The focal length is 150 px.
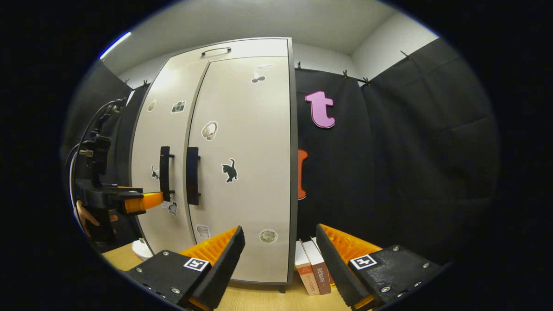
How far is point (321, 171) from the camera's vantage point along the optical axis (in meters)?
0.810

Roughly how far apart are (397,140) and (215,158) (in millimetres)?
928

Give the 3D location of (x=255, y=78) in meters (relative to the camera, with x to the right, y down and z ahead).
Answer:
(-0.061, -0.257, 0.375)

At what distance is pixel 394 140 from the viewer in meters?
0.673

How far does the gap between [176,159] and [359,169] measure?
926 mm

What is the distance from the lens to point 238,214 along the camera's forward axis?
32.8 cm

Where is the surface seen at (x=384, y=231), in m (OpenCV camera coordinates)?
(0.653, 0.518, 0.593)

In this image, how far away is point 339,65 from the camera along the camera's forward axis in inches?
60.29

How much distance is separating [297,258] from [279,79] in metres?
0.595

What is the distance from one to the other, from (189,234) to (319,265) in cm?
39.5

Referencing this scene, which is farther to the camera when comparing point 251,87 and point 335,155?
point 335,155

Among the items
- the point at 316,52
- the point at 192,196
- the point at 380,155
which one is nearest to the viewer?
the point at 192,196

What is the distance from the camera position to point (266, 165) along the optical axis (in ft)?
1.127

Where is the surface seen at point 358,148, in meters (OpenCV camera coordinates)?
(0.522, -0.052, 0.834)

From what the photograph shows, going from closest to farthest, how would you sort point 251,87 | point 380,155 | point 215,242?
point 215,242
point 251,87
point 380,155

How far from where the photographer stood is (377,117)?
0.824 meters

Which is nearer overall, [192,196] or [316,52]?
[192,196]

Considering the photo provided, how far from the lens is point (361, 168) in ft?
2.659

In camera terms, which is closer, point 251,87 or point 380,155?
point 251,87

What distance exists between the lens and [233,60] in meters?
0.396

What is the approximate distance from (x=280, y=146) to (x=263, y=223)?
0.727 feet

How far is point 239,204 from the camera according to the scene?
33.1 cm

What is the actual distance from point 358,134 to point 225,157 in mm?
844
